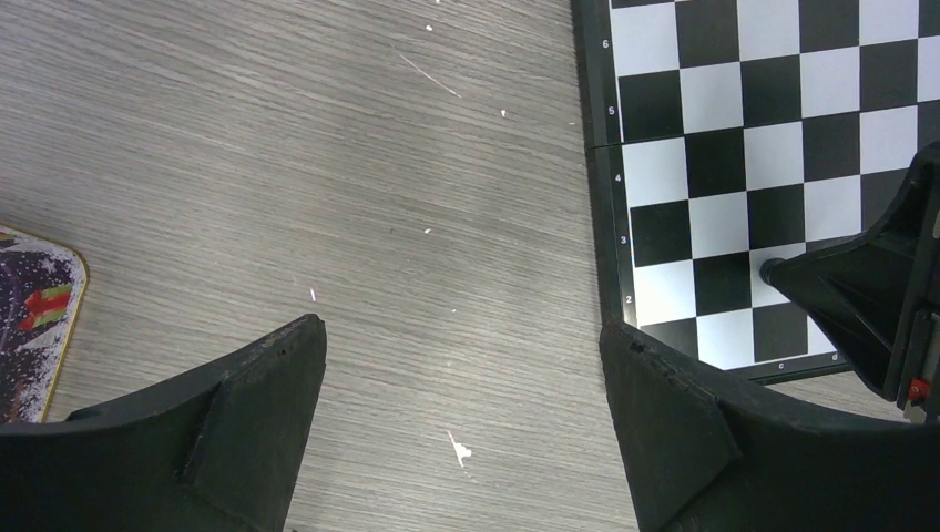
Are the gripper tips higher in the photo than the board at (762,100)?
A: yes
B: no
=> B
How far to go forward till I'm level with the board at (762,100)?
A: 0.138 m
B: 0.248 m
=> A
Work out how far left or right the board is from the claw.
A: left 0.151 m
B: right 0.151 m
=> B
